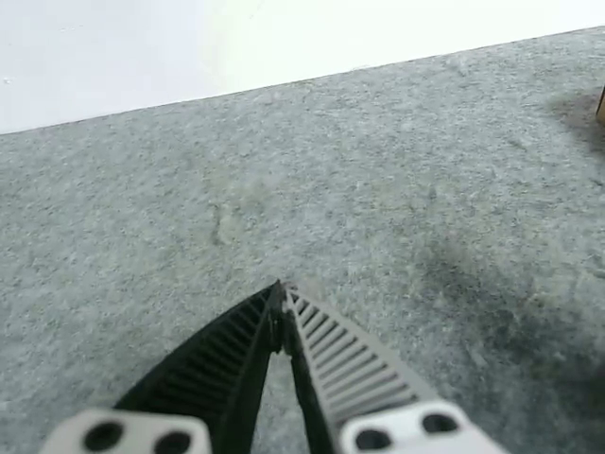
The camera is separated from point (320, 99) by 41 cm.
Of point (150, 113) and point (219, 334), the one in front from the camera's view is point (219, 334).
The distance separating point (219, 334) and point (196, 305) is roughly 16 cm.
Comparing point (181, 193) with point (196, 305), the nearer to the camera is point (196, 305).
From the viewpoint of this photo, point (500, 139) is 32 cm away.
The depth of point (551, 189) is 27 cm.
The actual distance between point (181, 193) and point (500, 139) is close to 25 cm.
